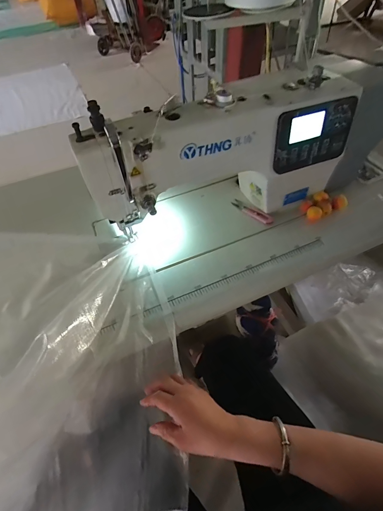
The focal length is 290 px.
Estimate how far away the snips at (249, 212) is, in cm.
62.2
